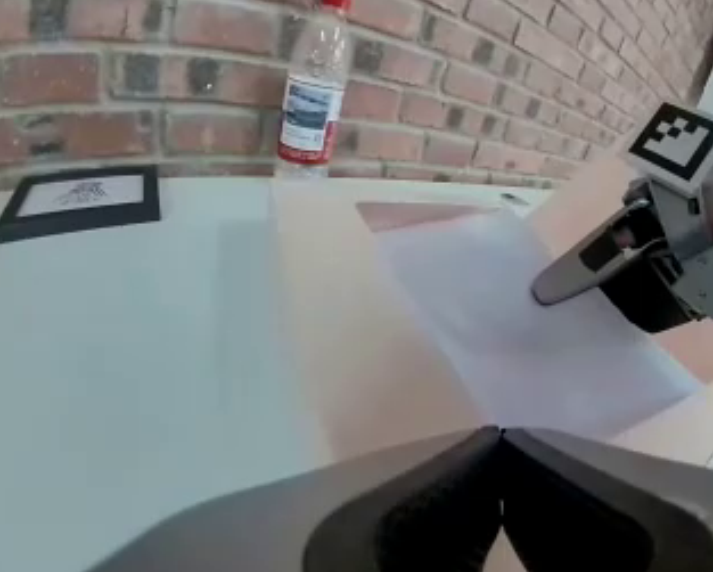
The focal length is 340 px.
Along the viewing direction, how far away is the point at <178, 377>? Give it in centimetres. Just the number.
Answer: 21.8
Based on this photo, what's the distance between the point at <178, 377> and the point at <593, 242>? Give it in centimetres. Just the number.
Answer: 29.0
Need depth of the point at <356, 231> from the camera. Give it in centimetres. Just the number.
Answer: 23.2
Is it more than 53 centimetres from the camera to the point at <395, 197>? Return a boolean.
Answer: false
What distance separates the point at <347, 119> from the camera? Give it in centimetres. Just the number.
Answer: 45.5
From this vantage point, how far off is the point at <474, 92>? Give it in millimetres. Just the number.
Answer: 504
